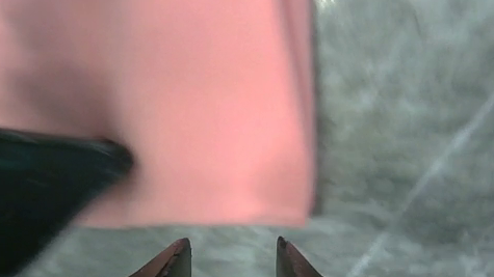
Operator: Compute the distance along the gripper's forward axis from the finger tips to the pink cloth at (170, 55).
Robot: Approx. 85mm.
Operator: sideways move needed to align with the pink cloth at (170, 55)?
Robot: Left 30mm.
